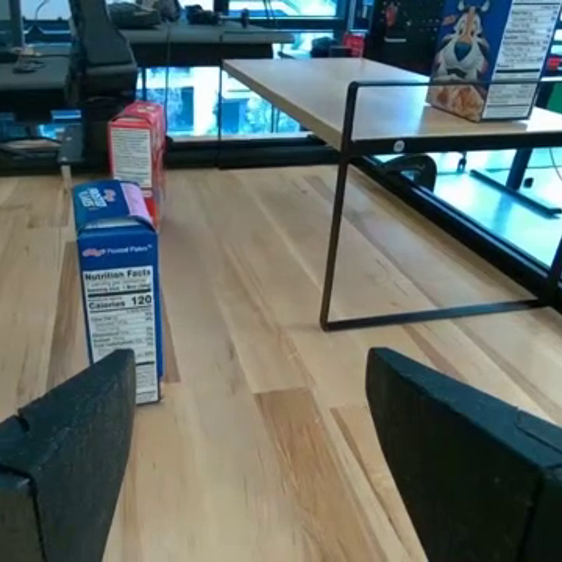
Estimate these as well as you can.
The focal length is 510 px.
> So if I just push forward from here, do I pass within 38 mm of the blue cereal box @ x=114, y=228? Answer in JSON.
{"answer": false}
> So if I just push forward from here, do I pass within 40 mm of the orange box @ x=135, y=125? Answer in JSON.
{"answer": false}
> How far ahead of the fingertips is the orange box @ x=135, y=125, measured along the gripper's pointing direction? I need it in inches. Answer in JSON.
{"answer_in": 15.1}
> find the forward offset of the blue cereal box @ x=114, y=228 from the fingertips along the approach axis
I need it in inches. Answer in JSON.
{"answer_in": 6.0}
